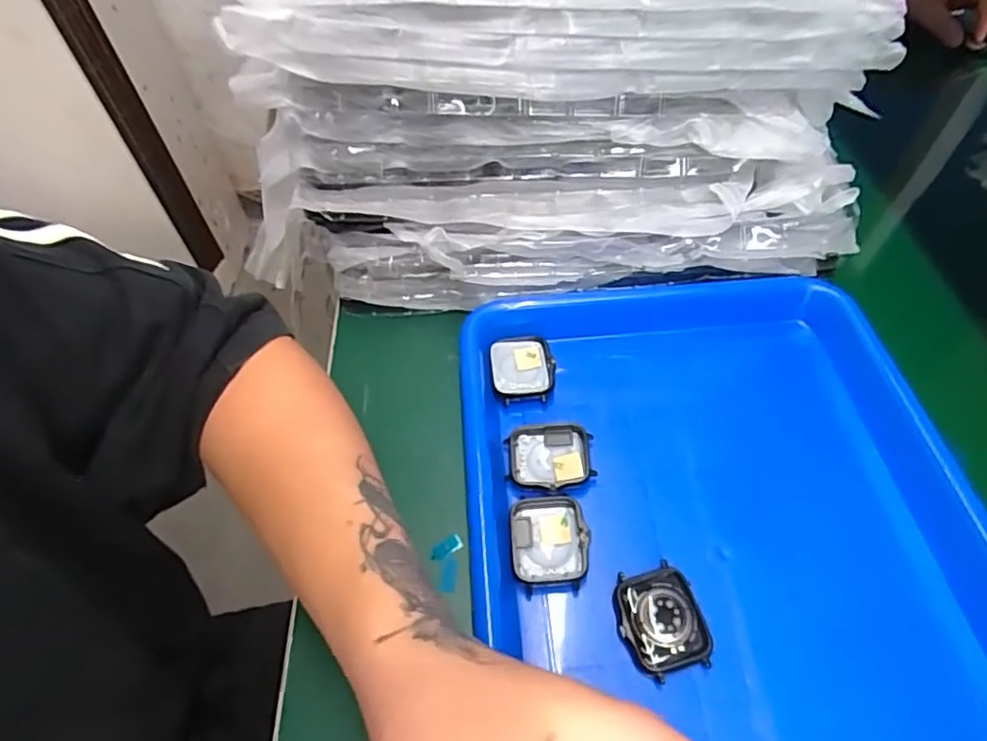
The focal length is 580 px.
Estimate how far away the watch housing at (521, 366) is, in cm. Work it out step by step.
Edge pixels: (490, 366), (555, 366)
True size ≈ 4.0 cm
Size in the image = 555 − 490 = 65 px
Depth = focal length × true size ÷ size in the image = 580 × 4.0 ÷ 65 = 35.7 cm
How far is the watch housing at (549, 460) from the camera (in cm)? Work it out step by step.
Edge pixels: (508, 456), (589, 456)
True size ≈ 4.5 cm
Size in the image = 589 − 508 = 81 px
Depth = focal length × true size ÷ size in the image = 580 × 4.5 ÷ 81 = 32.2 cm
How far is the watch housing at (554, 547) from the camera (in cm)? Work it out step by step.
Edge pixels: (551, 496), (551, 586)
True size ≈ 4.5 cm
Size in the image = 586 − 496 = 90 px
Depth = focal length × true size ÷ size in the image = 580 × 4.5 ÷ 90 = 29.0 cm
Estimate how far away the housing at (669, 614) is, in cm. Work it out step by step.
Edge pixels: (622, 573), (658, 682)
True size ≈ 5.4 cm
Size in the image = √((658 − 622)² + (682 − 573)²) = 115 px
Depth = focal length × true size ÷ size in the image = 580 × 5.4 ÷ 115 = 27.2 cm
